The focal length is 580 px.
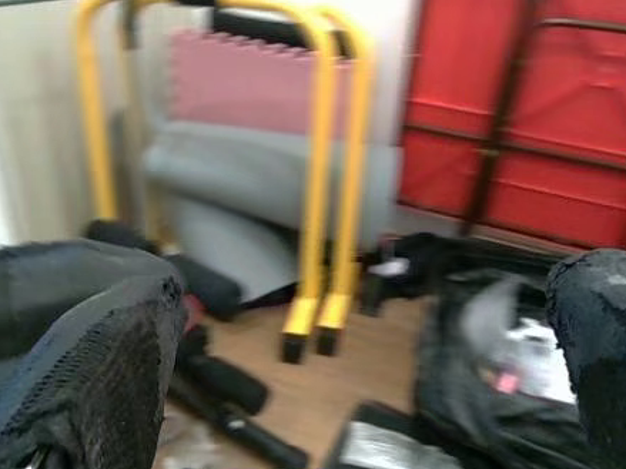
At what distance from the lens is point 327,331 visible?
4.238 feet

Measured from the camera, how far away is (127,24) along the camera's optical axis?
1011mm

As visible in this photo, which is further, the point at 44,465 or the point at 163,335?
the point at 163,335

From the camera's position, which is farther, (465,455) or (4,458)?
(465,455)

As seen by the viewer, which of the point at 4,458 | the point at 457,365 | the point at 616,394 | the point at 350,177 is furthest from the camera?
the point at 350,177

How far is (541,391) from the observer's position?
100.7cm

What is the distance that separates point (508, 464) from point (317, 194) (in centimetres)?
62.7

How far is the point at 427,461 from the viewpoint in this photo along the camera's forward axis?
105.7 centimetres

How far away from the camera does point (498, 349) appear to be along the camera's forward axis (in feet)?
3.621

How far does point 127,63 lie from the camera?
3.508 feet

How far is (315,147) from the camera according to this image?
46.68 inches

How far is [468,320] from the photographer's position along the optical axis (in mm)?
1030

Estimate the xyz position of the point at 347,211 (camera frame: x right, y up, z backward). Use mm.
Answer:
(75, 51, -1284)

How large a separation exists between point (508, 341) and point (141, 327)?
3.661 feet

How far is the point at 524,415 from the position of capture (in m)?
0.938

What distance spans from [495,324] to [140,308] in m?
1.089

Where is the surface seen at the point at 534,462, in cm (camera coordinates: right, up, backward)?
(35.7, -36.9, -93.8)

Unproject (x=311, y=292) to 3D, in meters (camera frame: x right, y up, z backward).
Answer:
(-0.004, -0.136, -1.359)

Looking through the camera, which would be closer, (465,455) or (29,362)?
(29,362)

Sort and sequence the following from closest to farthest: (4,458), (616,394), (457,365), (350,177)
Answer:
(4,458) < (616,394) < (457,365) < (350,177)

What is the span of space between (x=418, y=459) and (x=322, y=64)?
0.756 m
